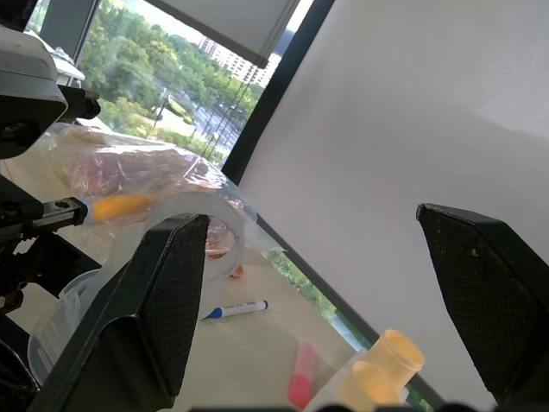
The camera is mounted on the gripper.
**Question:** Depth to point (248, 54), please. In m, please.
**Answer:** 0.833 m from the camera.

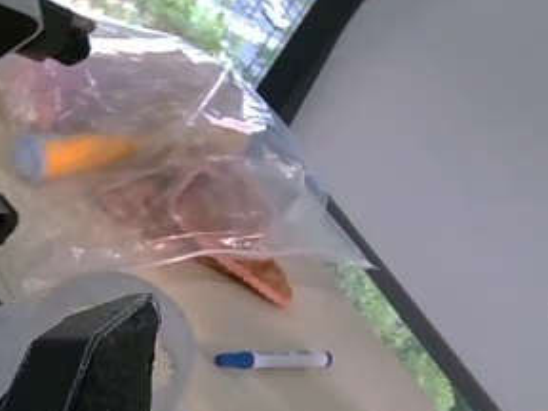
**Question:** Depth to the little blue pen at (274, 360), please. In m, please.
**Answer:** 0.576 m from the camera.

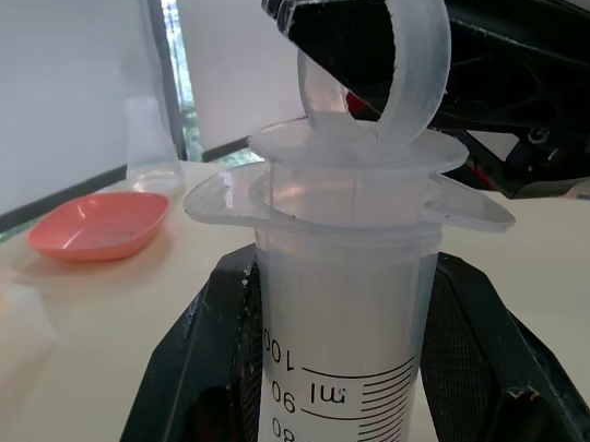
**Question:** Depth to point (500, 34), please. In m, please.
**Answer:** 0.072 m from the camera.

